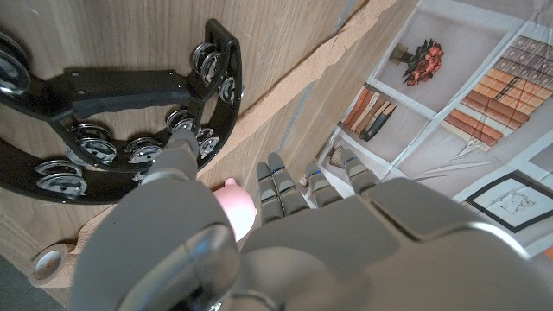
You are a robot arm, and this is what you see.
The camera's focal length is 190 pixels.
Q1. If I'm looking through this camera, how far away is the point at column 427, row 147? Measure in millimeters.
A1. 501 mm

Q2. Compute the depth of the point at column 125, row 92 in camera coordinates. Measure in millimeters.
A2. 171 mm

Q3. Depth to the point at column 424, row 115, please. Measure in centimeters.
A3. 49.1 cm

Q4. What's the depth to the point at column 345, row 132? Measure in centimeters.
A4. 65.2 cm

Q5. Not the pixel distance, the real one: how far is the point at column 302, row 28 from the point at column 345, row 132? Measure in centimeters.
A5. 42.4 cm

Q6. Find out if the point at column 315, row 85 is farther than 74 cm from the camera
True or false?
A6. False

